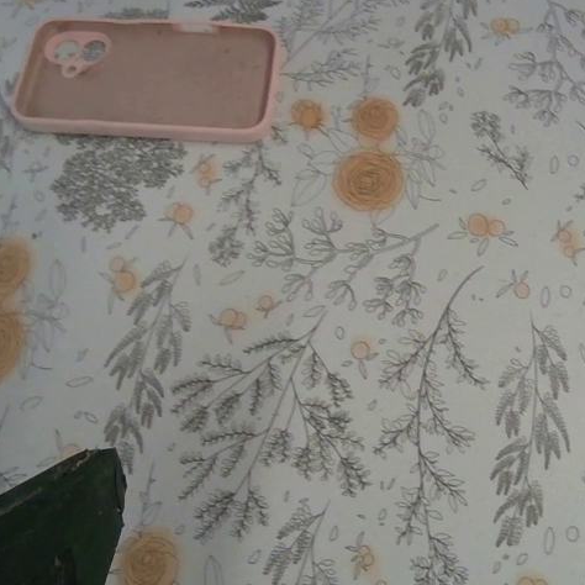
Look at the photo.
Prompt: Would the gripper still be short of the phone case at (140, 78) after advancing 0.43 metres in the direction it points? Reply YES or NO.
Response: NO

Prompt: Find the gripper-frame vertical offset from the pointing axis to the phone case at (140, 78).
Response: 0.051 metres up

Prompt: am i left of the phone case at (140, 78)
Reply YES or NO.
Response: NO

